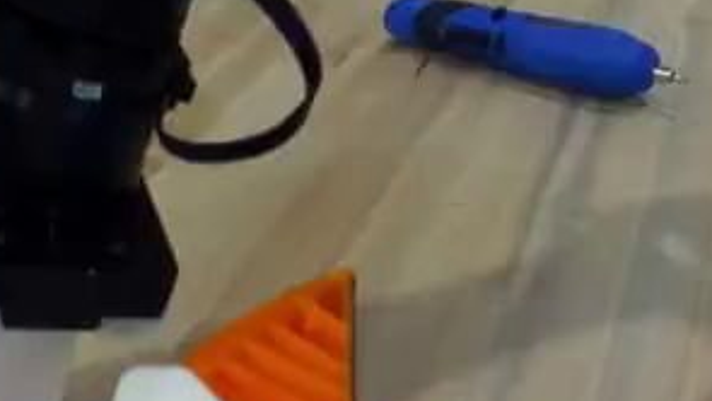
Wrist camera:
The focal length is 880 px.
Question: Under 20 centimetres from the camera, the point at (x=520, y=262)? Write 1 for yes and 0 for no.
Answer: 0

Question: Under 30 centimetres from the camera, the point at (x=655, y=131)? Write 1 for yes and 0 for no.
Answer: 0

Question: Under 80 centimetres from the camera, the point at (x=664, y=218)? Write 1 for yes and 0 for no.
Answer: 1

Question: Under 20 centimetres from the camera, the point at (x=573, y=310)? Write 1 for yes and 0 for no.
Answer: 0

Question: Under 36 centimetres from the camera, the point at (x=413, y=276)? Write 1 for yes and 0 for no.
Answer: 0

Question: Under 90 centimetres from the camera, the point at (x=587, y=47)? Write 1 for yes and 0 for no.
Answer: 1

